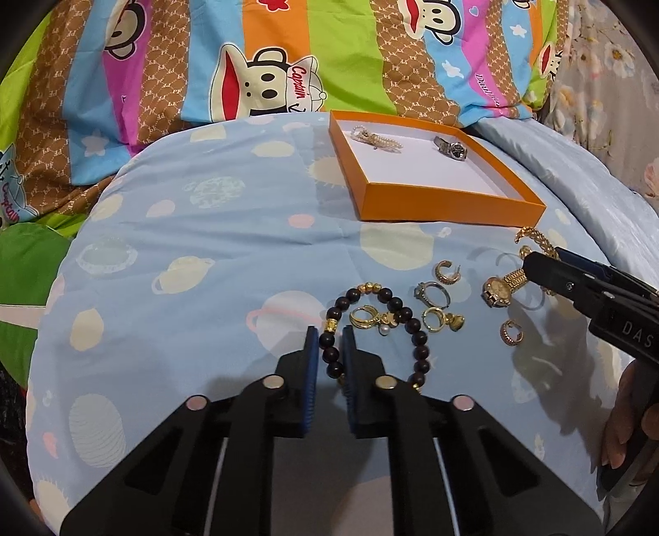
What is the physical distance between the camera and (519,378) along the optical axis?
0.362 ft

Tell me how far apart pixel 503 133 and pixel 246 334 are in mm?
555

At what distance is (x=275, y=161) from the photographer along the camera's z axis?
0.788 ft

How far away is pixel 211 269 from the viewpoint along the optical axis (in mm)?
149

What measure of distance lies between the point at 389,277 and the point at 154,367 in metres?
0.149

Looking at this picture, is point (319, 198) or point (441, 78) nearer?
point (319, 198)

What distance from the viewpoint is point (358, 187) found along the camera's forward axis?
18.0 cm

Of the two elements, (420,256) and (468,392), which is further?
(420,256)

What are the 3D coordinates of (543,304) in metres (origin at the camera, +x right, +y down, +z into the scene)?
(0.170, 0.029, 0.147)

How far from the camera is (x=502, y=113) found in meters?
0.452

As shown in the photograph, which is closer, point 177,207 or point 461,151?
point 177,207

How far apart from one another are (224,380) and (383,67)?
0.565 meters

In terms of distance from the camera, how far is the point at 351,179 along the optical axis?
0.201 meters

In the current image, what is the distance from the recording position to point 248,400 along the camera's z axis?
0.220 ft

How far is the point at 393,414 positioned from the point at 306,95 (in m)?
0.479

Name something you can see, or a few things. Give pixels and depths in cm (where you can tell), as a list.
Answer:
- orange tray (449, 202): 17.6 cm
- gold watch (500, 289): 14.7 cm
- dark bead bracelet (407, 318)
- silver watch (451, 147): 29.1 cm

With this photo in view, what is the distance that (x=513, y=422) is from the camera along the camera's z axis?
0.307 feet

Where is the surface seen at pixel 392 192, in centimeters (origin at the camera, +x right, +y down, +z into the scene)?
(4.3, -5.2, 16.6)
